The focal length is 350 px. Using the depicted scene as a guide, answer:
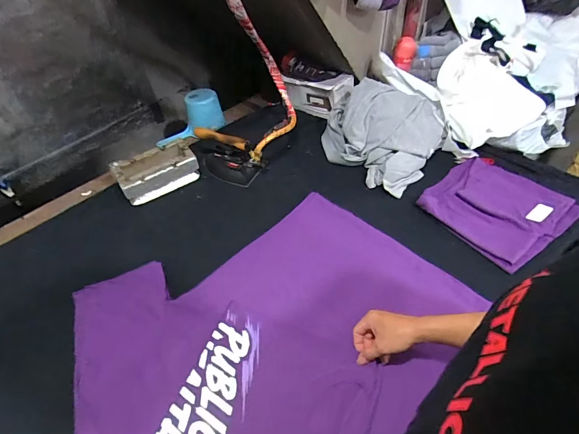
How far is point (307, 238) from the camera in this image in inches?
33.52

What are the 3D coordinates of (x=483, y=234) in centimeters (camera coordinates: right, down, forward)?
(45.2, 4.1, 81.0)

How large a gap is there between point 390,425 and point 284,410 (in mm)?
174

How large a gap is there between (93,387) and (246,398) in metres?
0.276

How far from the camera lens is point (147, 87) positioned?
139.3 cm

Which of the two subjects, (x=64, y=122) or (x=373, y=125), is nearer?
(x=373, y=125)

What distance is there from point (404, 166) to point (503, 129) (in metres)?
0.284

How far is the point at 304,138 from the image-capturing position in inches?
44.99

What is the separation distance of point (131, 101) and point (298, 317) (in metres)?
1.130

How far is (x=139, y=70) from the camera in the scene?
1336 mm

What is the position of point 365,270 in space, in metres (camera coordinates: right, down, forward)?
(0.175, 0.122, 0.793)

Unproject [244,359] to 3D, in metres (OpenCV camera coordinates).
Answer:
(-0.082, 0.263, 0.646)

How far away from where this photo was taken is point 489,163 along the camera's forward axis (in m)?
0.959

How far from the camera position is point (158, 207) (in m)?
0.978

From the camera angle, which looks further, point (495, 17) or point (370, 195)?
point (495, 17)

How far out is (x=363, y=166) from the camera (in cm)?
100.7

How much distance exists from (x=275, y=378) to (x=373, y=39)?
3.116 ft

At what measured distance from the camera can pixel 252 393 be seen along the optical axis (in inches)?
23.89

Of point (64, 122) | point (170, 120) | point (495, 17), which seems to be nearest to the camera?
point (495, 17)

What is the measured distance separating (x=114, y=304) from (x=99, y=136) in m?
0.836

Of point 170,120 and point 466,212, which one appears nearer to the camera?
point 466,212

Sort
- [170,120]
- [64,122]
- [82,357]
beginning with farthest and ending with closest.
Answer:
[170,120] > [64,122] > [82,357]

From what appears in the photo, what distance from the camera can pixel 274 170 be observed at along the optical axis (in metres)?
1.058
